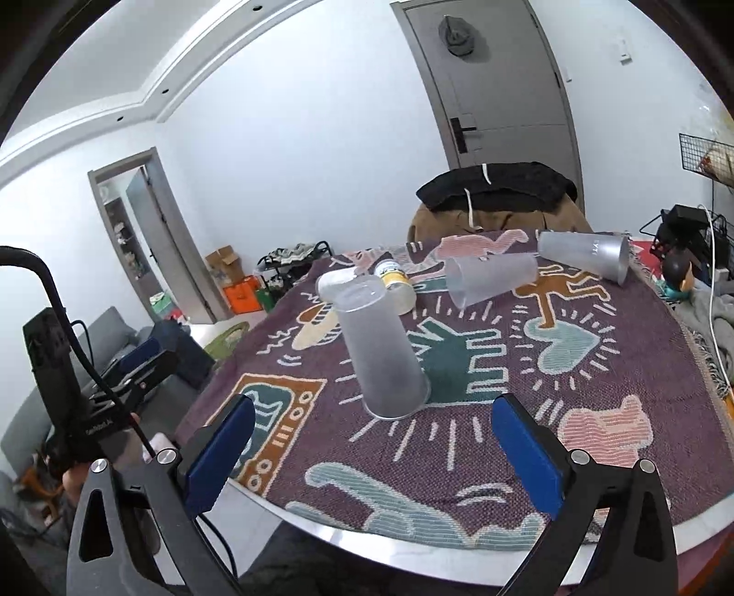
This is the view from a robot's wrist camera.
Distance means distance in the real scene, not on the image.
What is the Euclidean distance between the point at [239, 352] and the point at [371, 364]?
338 mm.

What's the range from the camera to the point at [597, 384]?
236 mm.

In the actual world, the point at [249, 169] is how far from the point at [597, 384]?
2473 mm.

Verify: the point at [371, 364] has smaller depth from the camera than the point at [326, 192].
Yes.

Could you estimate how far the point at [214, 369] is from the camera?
1523 mm.

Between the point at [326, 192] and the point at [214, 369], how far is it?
1444 mm.

